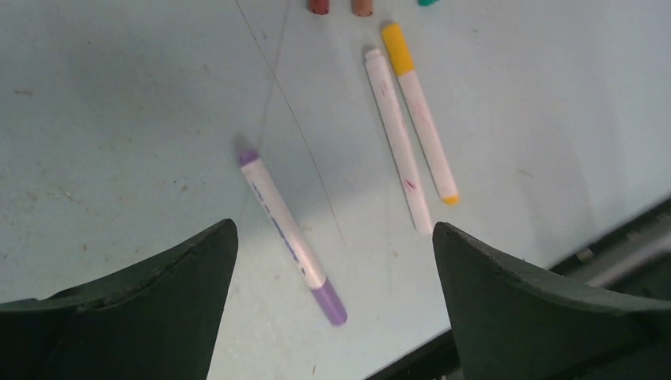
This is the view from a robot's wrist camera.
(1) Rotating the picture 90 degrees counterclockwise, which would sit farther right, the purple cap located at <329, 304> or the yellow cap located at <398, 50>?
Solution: the purple cap
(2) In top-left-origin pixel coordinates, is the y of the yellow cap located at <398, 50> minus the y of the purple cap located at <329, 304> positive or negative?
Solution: negative
